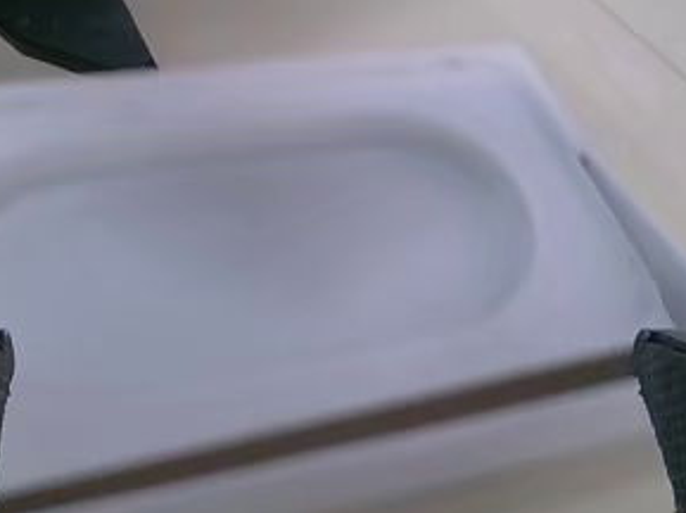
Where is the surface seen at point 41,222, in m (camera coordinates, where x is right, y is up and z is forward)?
(-0.057, 0.007, 0.172)

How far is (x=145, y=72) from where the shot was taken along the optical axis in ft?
0.688

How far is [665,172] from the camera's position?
0.266 m

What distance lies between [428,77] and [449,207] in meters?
0.040

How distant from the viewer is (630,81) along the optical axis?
302 millimetres

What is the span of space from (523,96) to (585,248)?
0.173 ft

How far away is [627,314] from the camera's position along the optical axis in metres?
0.188

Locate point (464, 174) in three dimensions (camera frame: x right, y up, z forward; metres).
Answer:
(0.026, 0.018, 0.209)

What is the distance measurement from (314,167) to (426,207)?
25 millimetres

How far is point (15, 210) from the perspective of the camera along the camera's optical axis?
0.565ft

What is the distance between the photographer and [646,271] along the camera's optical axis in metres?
0.205

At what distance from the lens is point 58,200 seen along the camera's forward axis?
6.96 inches

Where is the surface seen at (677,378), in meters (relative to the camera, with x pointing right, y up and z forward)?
(0.033, -0.012, 0.098)

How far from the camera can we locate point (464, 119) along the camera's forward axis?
0.215m

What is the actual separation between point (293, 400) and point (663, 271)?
96 millimetres

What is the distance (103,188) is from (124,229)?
0.012 m

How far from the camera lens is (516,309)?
176 mm
